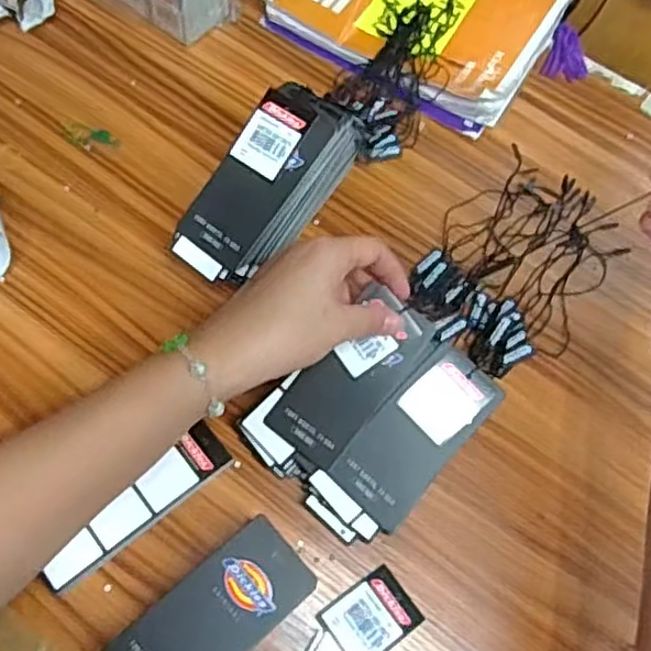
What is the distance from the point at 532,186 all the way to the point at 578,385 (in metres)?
0.158

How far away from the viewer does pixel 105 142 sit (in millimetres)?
520

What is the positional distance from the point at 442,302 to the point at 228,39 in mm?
280

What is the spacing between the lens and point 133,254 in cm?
48.5

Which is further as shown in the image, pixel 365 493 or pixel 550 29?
pixel 550 29

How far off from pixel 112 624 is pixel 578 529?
0.277 metres

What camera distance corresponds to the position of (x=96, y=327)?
0.466 meters

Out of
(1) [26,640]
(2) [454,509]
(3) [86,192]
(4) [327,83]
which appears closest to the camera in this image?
(1) [26,640]

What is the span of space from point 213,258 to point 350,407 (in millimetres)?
126

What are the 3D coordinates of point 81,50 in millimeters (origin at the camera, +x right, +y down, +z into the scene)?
(-193, -218, 558)

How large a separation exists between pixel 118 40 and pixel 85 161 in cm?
11.9

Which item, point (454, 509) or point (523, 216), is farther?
point (523, 216)

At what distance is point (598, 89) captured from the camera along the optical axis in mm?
592

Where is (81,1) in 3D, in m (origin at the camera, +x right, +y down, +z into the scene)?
(-0.197, -0.261, 0.569)

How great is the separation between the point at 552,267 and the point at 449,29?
0.215 meters

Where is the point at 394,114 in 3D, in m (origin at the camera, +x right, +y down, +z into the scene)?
(0.051, -0.159, 0.545)

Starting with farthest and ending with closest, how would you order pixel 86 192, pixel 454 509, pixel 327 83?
pixel 327 83, pixel 86 192, pixel 454 509

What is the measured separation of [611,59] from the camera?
2.002 ft

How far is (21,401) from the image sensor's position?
0.441 m

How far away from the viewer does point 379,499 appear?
42.4 centimetres

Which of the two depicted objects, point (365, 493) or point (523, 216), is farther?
point (523, 216)

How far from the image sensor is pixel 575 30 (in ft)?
1.945

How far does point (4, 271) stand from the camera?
461 millimetres
